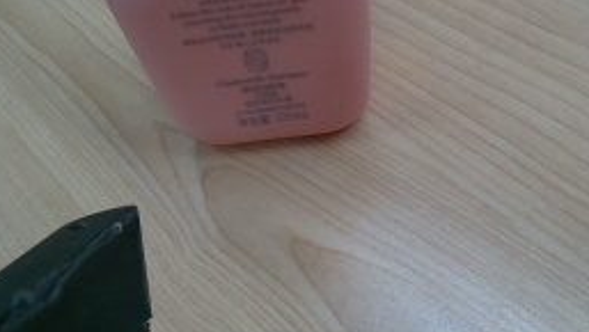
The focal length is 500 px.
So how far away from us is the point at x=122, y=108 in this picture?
7.9 in
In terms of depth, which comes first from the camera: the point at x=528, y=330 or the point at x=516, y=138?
the point at x=528, y=330
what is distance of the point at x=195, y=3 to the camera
5.1 in
